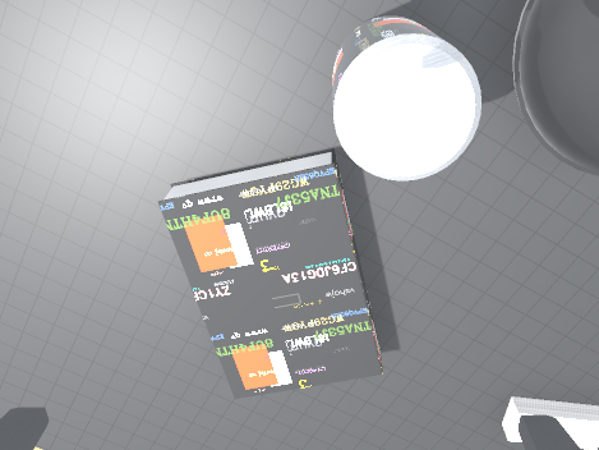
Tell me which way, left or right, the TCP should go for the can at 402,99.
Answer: Right
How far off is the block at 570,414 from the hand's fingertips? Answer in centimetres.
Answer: 44.6 cm
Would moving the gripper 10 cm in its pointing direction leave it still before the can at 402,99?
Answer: Yep
